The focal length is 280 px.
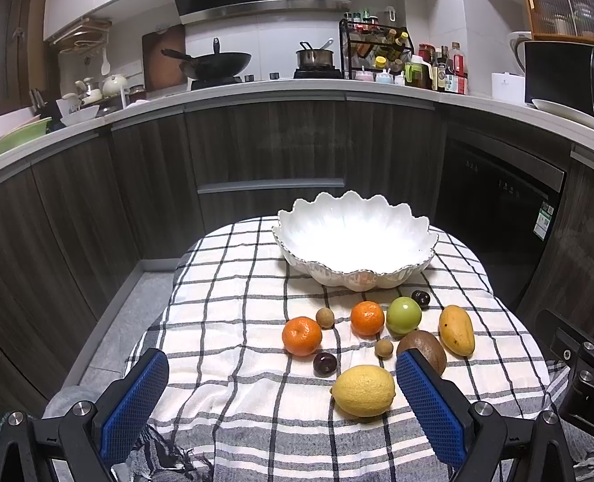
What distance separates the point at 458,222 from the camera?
904mm

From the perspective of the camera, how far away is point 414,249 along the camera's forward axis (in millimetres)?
480

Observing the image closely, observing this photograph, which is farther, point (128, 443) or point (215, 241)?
point (215, 241)

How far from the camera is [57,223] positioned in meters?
0.670

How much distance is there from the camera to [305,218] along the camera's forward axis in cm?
55.5

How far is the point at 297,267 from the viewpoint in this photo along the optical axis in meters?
0.417

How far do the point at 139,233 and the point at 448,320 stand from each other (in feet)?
4.175

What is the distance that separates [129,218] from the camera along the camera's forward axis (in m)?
1.116

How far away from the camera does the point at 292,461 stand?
0.197 meters

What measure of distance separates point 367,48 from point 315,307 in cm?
136.2

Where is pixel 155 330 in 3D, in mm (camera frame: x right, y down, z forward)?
(-204, 125, 347)

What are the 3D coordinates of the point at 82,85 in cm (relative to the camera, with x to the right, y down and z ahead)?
(-118.6, -94.6, 103.6)

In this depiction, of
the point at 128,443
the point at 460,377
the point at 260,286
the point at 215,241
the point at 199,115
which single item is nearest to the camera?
the point at 128,443

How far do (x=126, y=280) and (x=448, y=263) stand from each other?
1.258m

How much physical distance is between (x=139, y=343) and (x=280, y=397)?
0.706 feet

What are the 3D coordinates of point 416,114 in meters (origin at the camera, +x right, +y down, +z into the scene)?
(0.459, -0.496, 0.915)

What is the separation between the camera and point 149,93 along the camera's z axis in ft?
4.225

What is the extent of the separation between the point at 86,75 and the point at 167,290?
1.445m

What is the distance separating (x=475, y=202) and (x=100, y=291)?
4.677 feet

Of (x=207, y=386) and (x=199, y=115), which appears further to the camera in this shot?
(x=199, y=115)

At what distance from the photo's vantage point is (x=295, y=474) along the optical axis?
0.607 ft

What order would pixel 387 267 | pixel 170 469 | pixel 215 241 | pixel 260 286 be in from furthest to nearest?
pixel 215 241 > pixel 387 267 > pixel 260 286 > pixel 170 469

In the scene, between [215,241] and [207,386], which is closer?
[207,386]
